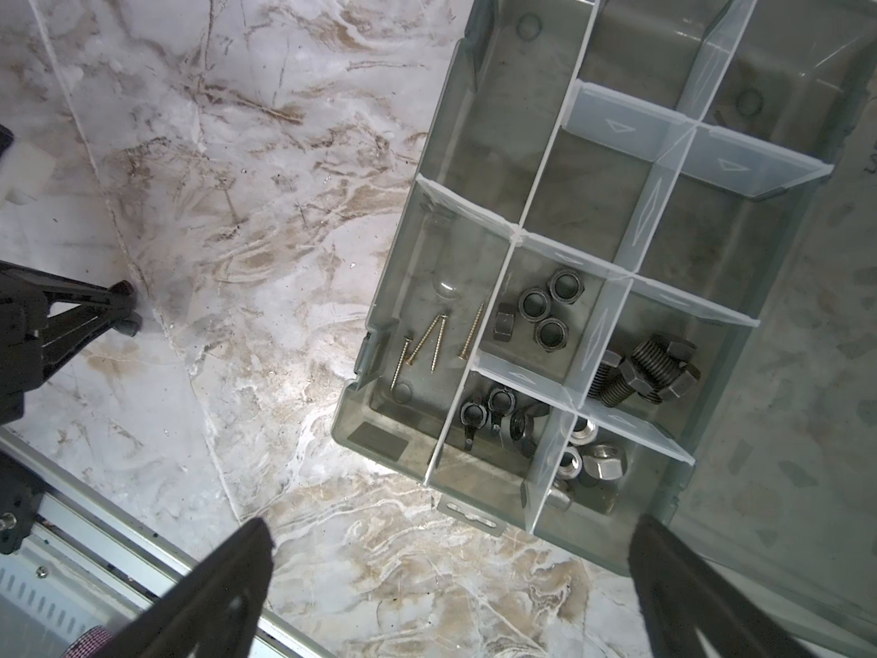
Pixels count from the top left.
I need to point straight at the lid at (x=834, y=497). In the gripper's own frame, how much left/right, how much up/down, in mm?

Right 248 millimetres, then down 110 millimetres.

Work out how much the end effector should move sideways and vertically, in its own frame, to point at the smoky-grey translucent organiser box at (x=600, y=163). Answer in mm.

Right 98 millimetres, then up 69 millimetres.

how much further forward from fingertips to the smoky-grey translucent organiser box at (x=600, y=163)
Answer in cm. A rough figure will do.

Around 19 centimetres.

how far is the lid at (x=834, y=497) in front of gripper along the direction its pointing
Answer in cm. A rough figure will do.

Around 10 centimetres.

